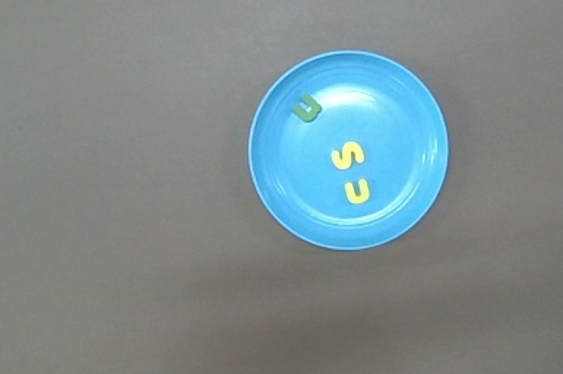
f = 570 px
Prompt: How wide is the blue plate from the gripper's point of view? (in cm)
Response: 19.7 centimeters

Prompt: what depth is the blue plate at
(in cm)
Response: 57.7 centimeters

